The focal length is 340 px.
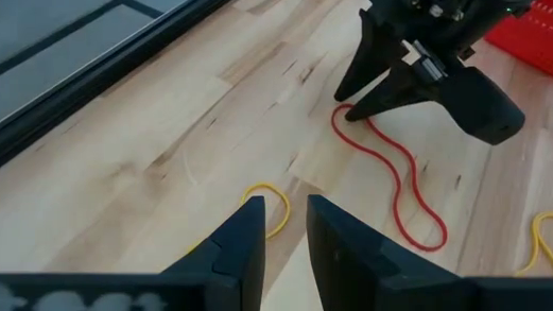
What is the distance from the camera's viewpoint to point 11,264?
216mm

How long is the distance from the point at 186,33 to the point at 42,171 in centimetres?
20.8

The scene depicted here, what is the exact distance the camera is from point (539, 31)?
361mm

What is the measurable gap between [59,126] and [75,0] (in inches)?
81.40

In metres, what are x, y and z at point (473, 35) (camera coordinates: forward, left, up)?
(0.242, -0.136, 0.083)

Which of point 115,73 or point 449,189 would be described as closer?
point 449,189

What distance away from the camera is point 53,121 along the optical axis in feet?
0.934

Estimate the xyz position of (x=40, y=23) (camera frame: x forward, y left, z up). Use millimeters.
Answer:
(1742, 1255, 702)

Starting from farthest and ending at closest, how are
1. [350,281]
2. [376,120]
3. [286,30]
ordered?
1. [286,30]
2. [376,120]
3. [350,281]

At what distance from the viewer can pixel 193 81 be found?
0.332 meters

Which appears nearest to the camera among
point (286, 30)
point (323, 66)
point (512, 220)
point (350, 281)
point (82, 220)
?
point (350, 281)

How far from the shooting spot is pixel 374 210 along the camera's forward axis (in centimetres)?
26.3

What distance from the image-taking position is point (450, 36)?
0.797 feet

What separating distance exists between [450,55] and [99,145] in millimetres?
280

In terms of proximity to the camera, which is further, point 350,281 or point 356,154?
point 356,154

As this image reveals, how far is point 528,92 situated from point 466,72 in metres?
0.191

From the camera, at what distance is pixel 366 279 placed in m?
0.064

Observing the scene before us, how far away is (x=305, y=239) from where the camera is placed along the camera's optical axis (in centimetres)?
24.5

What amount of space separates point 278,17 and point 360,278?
39.1 centimetres

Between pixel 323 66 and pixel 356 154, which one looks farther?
pixel 323 66

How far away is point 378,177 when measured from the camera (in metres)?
0.281

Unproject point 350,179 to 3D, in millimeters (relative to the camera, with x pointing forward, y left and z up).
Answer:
(278, -59, -19)

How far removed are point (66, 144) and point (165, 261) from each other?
13.8 centimetres
